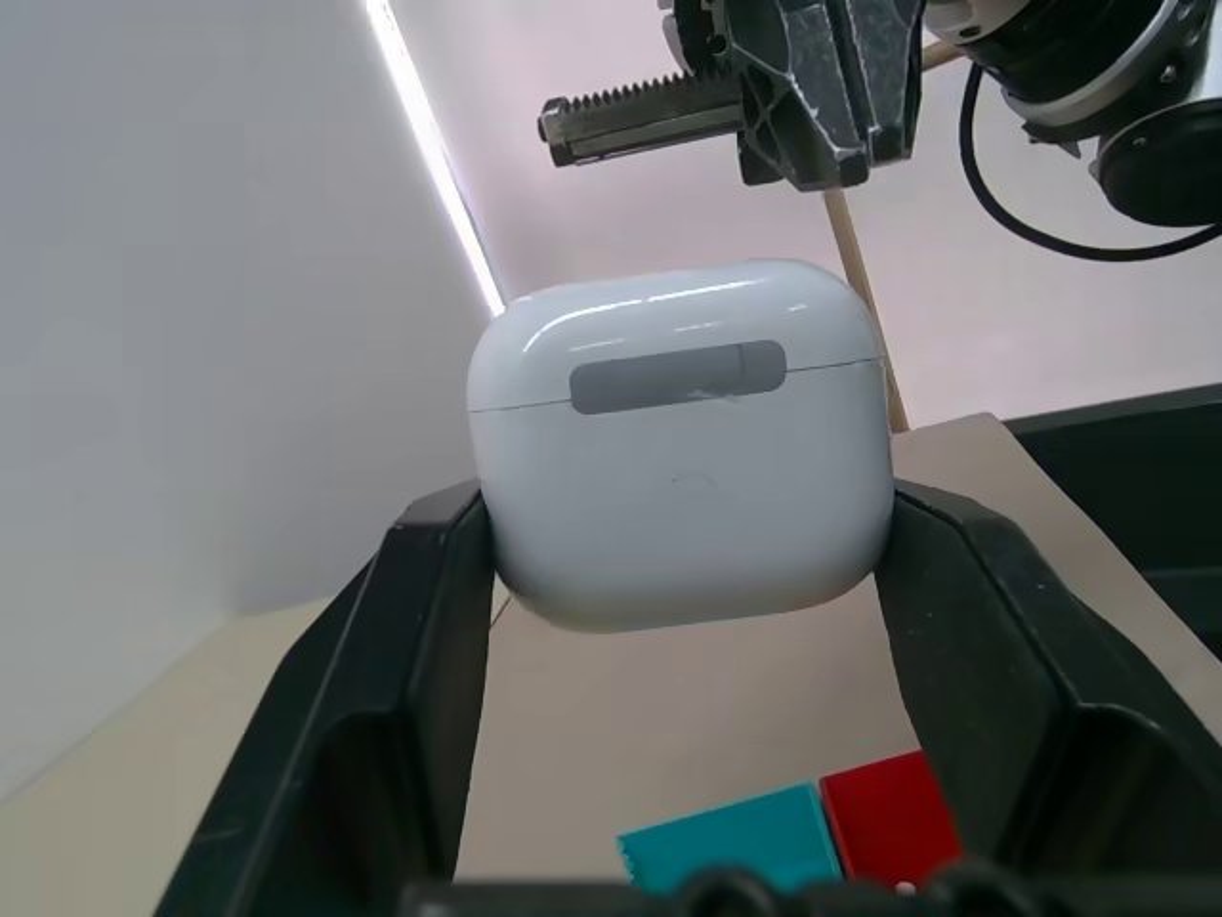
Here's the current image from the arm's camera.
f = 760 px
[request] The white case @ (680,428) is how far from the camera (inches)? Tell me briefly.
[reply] The white case @ (680,428) lies at roughly 3.4 inches from the camera.
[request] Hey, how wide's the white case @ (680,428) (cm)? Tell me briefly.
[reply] A gripper closing on the white case @ (680,428) needs an opening of about 4.7 centimetres.
